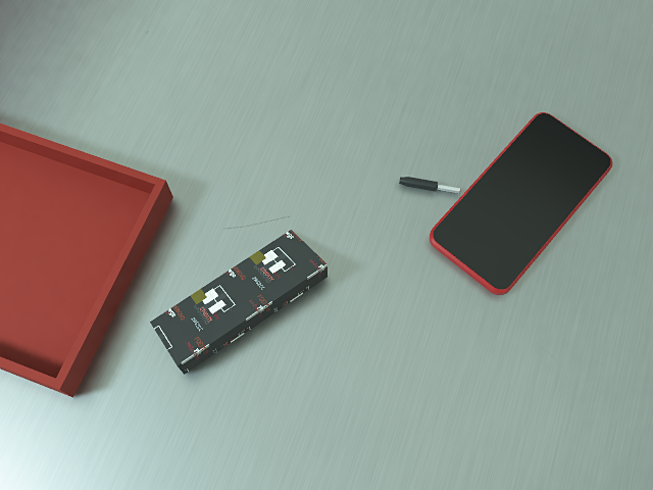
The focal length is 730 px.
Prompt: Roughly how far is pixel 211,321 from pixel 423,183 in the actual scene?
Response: Around 0.19 m.

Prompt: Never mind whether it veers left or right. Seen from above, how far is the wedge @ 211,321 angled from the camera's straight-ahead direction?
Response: Around 54 deg.

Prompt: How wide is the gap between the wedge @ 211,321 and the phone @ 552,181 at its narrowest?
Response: Around 0.08 m.

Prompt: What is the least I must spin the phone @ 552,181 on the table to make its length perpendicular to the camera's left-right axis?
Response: Around 41 deg.

